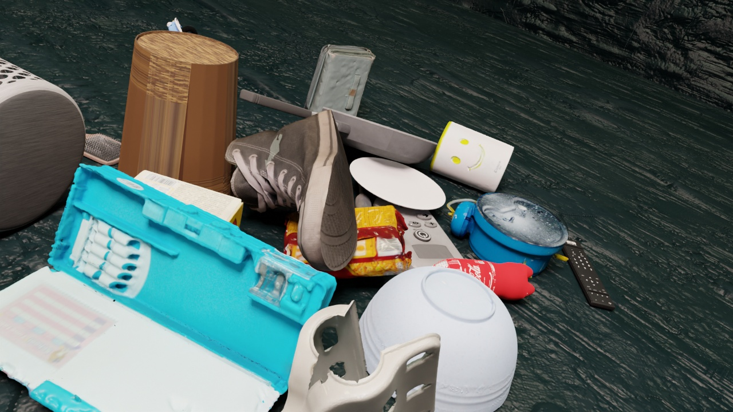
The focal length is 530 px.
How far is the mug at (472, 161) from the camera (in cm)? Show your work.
Edge pixels: (437, 143), (505, 171)
Physical size: about 11.3 cm
Size in pixels = sqrt((505 - 437)^2 + (171 - 143)^2) = 74 px
Distance = focal length * physical size / size in pixels = 530 * 11.3 / 74 = 80.9 cm
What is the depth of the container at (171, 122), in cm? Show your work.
Edge pixels: (191, 34), (174, 178)
Physical size: about 15.9 cm
Size in pixels = sqrt((191 - 174)^2 + (178 - 34)^2) = 145 px
Distance = focal length * physical size / size in pixels = 530 * 15.9 / 145 = 58.1 cm
